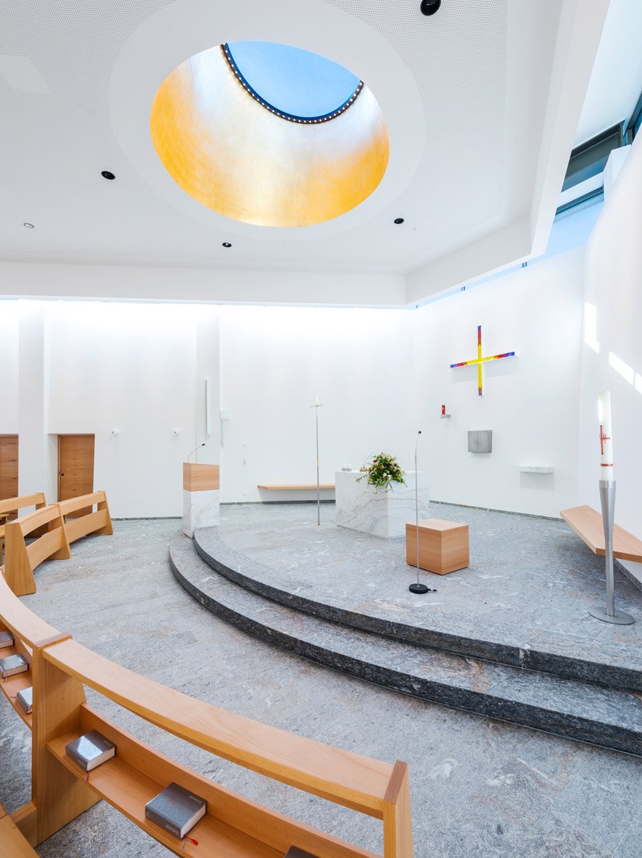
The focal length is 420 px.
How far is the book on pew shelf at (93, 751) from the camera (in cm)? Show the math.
Opposite edges: (72, 761), (107, 739)
Physical size ≈ 13.5 cm
Size in pixels = √((107 - 72)² + (761 - 739)²) = 41 px
Distance = focal length · physical size / size in pixels = 420 · 13.5 / 41 = 138.3 cm
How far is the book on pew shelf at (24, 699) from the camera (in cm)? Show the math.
Opposite edges: (26, 687), (26, 714)
Physical size ≈ 10.3 cm
Size in pixels = 714 - 687 = 27 px
Distance = focal length · physical size / size in pixels = 420 · 10.3 / 27 = 160.2 cm
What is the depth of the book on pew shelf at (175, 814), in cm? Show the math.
Opposite edges: (154, 797), (197, 823)
Physical size ≈ 13.2 cm
Size in pixels = √((197 - 154)² + (823 - 797)²) = 50 px
Distance = focal length · physical size / size in pixels = 420 · 13.2 / 50 = 110.9 cm
